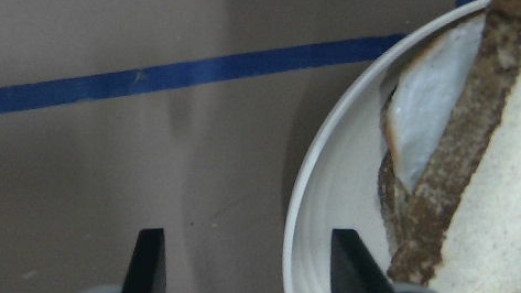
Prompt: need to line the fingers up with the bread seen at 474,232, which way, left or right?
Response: right

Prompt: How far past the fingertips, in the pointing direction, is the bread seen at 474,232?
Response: 2.1cm

